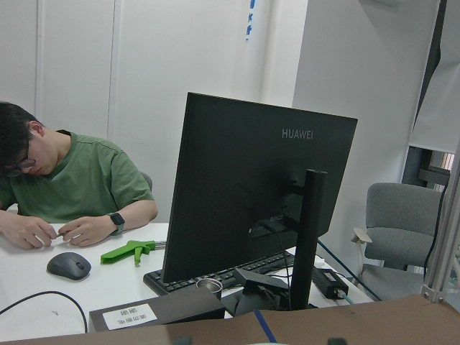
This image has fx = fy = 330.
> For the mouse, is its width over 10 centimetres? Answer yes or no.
no
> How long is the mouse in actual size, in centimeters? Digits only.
9.6
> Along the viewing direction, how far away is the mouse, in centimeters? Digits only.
77.9
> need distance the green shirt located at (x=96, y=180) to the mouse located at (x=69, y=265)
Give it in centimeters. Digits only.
46.4
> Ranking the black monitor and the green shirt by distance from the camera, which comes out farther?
green shirt
